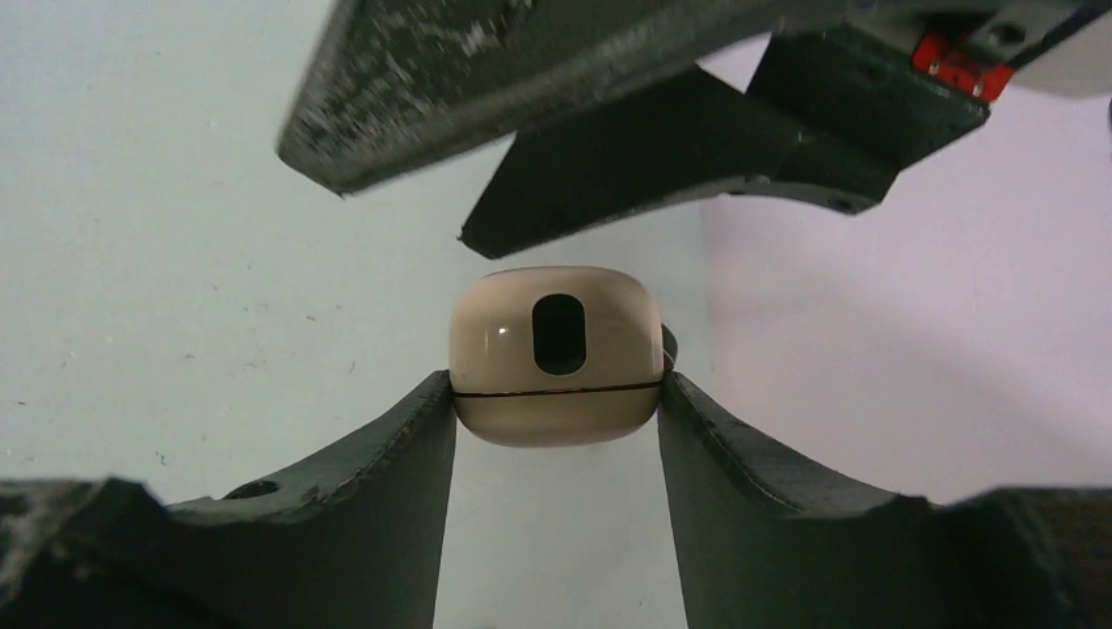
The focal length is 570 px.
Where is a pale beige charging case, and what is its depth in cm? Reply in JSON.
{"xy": [554, 341], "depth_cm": 13.1}
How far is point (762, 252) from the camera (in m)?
0.66
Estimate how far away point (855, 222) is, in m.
0.59
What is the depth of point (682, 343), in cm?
63.0
